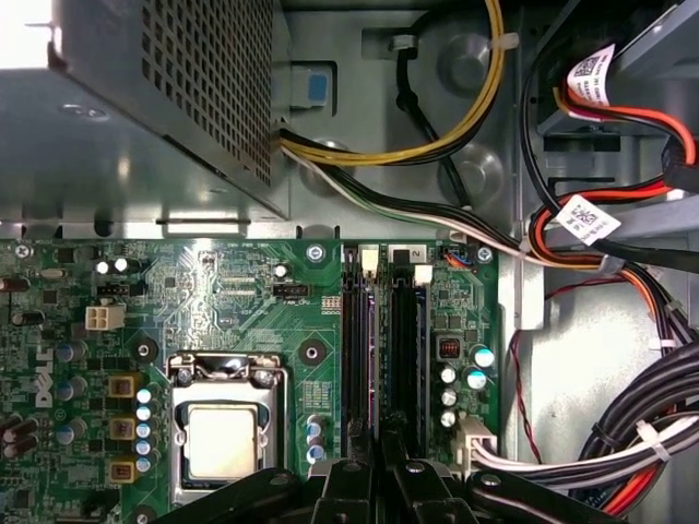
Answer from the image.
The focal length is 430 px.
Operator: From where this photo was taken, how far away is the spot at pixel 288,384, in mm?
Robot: ~187 mm.
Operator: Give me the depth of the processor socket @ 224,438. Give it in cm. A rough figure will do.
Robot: ~18 cm.
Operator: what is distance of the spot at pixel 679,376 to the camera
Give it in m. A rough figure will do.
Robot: ~0.13 m.
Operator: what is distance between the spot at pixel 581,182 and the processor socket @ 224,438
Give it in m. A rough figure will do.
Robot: ~0.19 m.
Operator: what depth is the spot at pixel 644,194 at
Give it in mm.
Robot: ~124 mm.
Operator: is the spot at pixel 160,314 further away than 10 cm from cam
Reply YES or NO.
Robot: YES.
